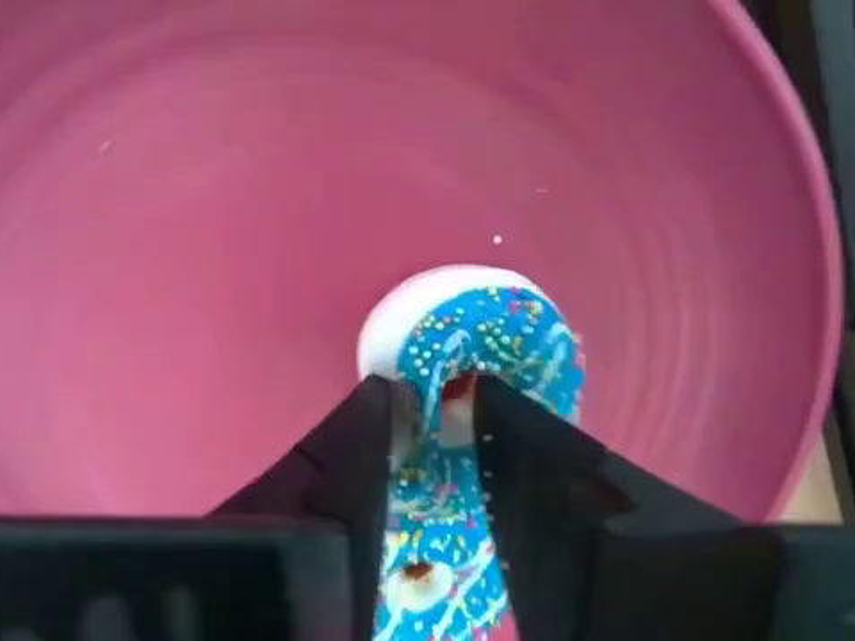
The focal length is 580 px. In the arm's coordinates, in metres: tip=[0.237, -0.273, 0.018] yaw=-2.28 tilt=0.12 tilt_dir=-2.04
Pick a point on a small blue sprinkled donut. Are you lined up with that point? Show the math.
Small blue sprinkled donut: at (471, 385)
Spot straight below the gripper: (425, 416)
Error right in the image ≈ 0.007 m
Error up in the image ≈ 0.007 m
Image right, in the arm's axes = (cos(yaw), sin(yaw)) = (cos(-2.28), sin(-2.28)) = (-0.651, -0.759)
Image up, in the arm's axes = (-sin(yaw), cos(yaw)) = (0.759, -0.651)
Move = error right × image right + error up × image up = 0.007 × (-0.651, -0.759) + 0.007 × (0.759, -0.651) = (0.001, -0.010) m
New position = tip + move = (0.237, -0.273) + (0.001, -0.010) = (0.238, -0.283) m
Length of the move = √(0.001² + (-0.010)²) = 0.010 m
Lined up (within 0.02 m)? 0.010 < 0.02, so yes
